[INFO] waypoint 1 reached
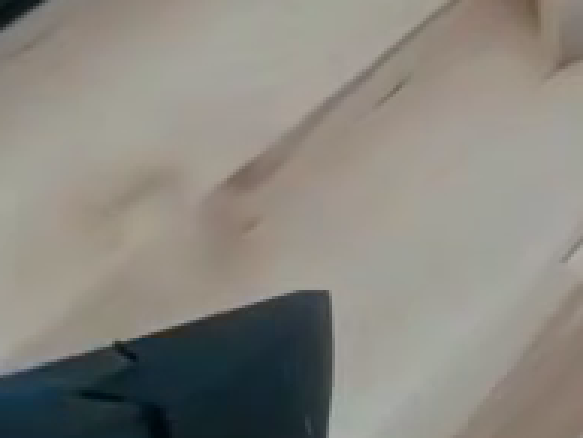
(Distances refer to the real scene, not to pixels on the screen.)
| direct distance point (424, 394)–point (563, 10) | 13.6 cm |
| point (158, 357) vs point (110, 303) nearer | Point (158, 357) |
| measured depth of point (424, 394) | 28.5 cm |
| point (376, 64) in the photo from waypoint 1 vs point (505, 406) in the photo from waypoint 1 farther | Point (376, 64) in the photo from waypoint 1 |
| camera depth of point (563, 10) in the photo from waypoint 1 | 31.9 cm |
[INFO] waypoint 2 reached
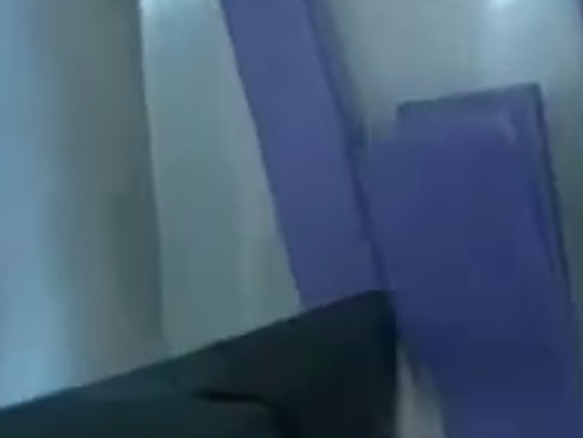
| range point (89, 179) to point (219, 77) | 3.2 cm |
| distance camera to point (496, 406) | 13.7 cm |
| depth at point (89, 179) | 17.3 cm |
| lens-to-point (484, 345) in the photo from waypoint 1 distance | 29.0 cm |
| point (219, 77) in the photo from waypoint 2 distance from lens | 18.6 cm |
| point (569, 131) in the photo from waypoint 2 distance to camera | 17.2 cm |
